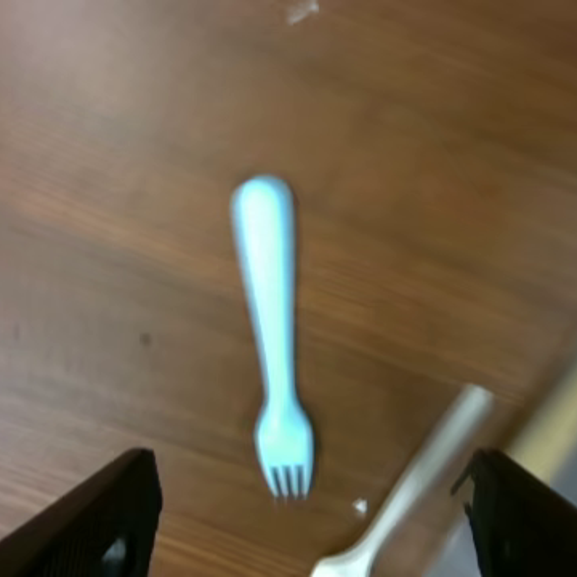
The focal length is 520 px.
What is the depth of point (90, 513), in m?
0.069
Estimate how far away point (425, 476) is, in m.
0.261
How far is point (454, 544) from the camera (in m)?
0.269
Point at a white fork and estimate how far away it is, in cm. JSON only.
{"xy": [263, 202], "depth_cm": 23.0}
